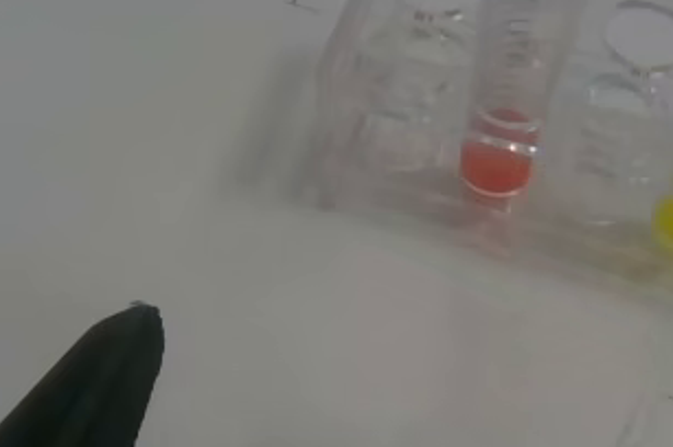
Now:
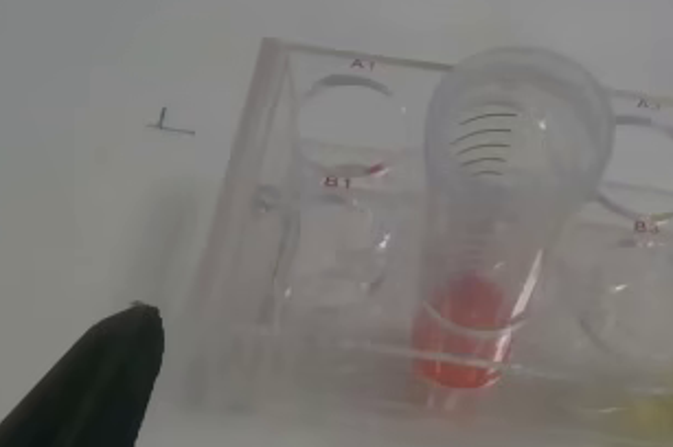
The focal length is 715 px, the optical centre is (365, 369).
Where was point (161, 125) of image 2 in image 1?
[294, 3]
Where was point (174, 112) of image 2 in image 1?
out of view
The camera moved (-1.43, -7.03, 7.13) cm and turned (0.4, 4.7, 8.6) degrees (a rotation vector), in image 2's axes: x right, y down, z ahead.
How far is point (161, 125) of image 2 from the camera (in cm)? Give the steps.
Same point in image 1: (294, 3)
Lens distortion: small
With the camera's turn undone = (294, 3) rotated by (-0.4, -4.7, -8.6) degrees = (180, 23)
Parallax in y = 23 - 125 = -102 px
Pixels from centre = 23 - 369 = -346 px
Depth = (focal length × move down - pixels from centre × move ahead) / parallax = (715 × (-7.03) - (-346) × 7.13) / (-102) = (-5026.45 - (-2466.98)) / (-102) = -2559.47 / (-102) = 25.1 cm
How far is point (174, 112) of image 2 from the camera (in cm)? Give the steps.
Same point in image 1: out of view, so can't triangulate
Depth by eye ≈ 25.2 cm
